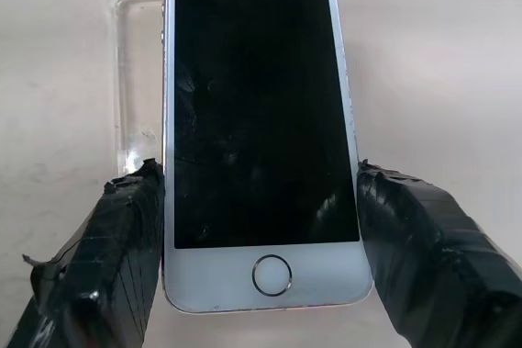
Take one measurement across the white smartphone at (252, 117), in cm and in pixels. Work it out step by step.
Actual size ≈ 5.5 cm
Endpoints: (163, 123), (351, 112)
Size in pixels = √((351 - 163)² + (123 - 112)²) = 188 px
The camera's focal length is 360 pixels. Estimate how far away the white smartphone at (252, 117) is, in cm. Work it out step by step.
Depth = focal length · actual size / size in pixels = 360 · 5.5 / 188 = 10.5 cm
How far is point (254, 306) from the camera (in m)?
0.09
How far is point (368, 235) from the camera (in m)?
0.09
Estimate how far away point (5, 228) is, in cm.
13.1
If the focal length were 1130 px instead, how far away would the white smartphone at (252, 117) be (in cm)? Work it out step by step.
Depth = focal length · actual size / size in pixels = 1130 · 5.5 / 188 = 33.1 cm
